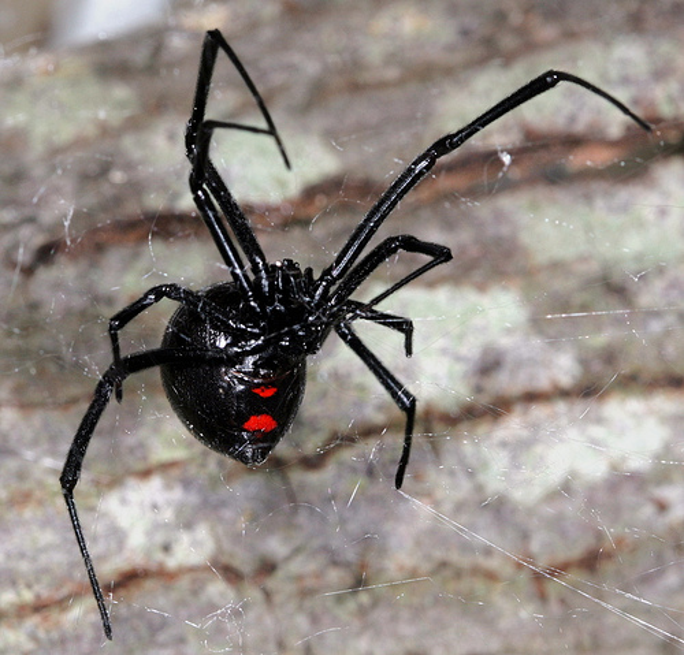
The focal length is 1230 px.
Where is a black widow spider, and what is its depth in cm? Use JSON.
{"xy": [270, 305], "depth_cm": 6.3}
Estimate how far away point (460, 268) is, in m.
0.070
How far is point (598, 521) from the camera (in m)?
0.065
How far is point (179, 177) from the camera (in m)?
0.074
